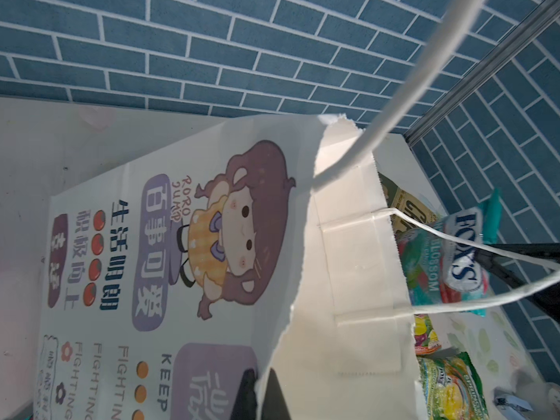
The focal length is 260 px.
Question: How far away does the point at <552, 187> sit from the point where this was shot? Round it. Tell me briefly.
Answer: The distance between the lens and the point at <552, 187> is 63 cm.

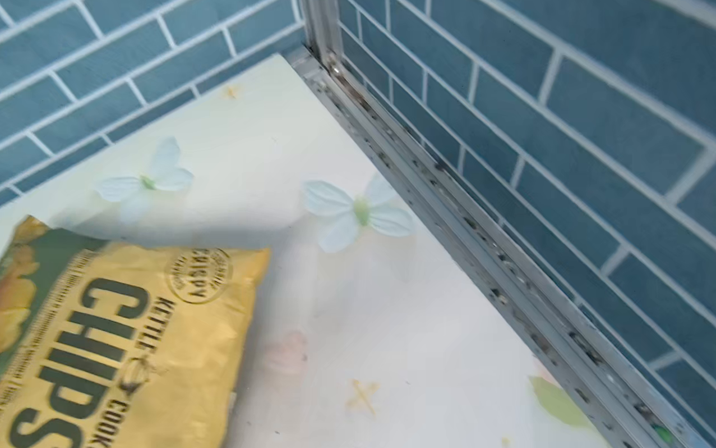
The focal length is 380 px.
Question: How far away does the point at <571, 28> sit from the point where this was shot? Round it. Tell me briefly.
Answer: The distance between the lens and the point at <571, 28> is 24 cm.

